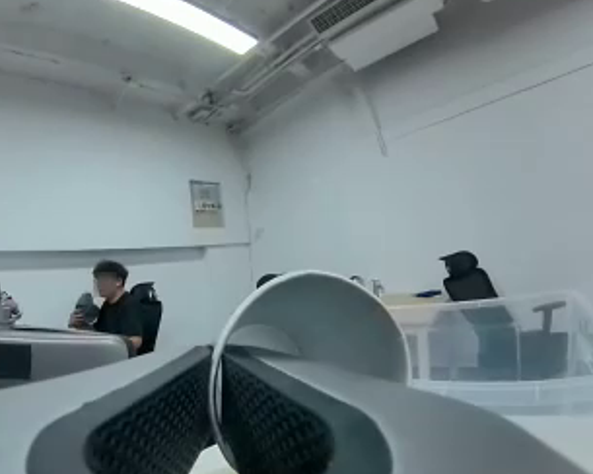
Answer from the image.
(1) The surface at (444, 259) — depth? Answer in metres.
Solution: 2.12 m.
(2) is the surface at (422, 241) closer than 1.1 m to the camera
Solution: No.
(3) Tell me the distance from the viewpoint to the surface at (195, 144). Answer in metres.
Solution: 3.23 m.
(4) In this photo, does the surface at (300, 37) lie less than 3.8 m from the point the shot was taken from?
Solution: Yes.
